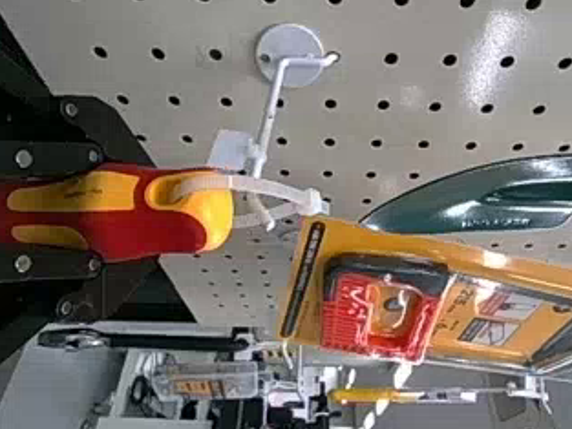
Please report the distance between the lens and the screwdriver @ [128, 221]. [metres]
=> around 0.121 m
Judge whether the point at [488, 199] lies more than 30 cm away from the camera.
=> no
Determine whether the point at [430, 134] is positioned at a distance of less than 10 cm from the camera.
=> no
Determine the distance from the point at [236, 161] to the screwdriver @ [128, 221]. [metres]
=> around 0.043 m
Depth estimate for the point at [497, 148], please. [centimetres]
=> around 23.3 cm
